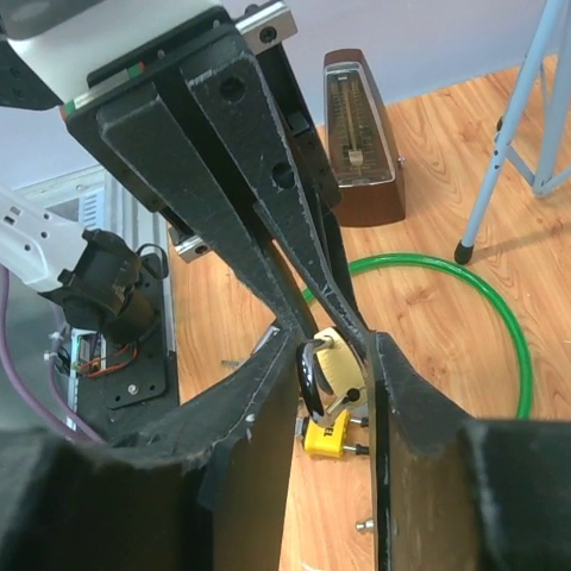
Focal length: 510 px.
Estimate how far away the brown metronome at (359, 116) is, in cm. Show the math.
Real span ~ 20.6 cm
Opposite edges: (351, 49), (372, 225)
Span in pixels = sqrt((372 - 351)**2 + (225 - 49)**2) = 177 px
Distance = focal length * real span / span in pixels = 510 * 20.6 / 177 = 59.4 cm
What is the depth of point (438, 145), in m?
0.690
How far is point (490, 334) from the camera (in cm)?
53.6
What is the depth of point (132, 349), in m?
0.584
